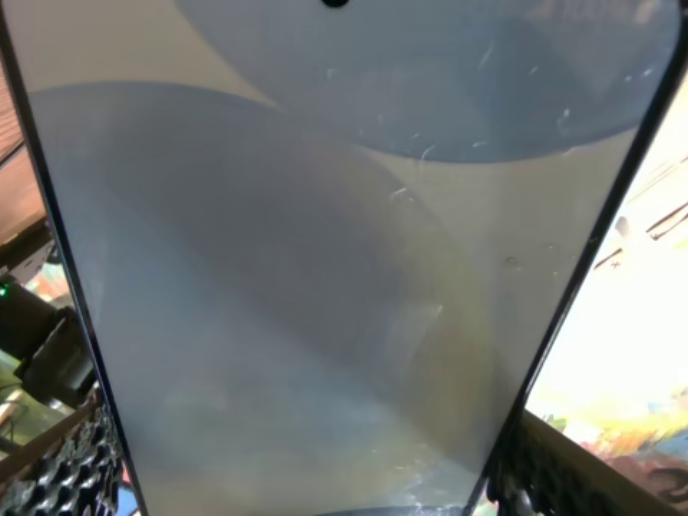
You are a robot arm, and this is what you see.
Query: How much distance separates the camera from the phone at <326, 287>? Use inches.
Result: 2.7 in
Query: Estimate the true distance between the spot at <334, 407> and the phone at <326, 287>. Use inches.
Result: 1.0 in
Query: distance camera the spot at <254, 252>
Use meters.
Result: 0.065 m
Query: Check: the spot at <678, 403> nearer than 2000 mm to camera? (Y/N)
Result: Y
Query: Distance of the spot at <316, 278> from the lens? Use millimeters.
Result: 68 mm
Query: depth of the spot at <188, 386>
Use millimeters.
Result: 78 mm
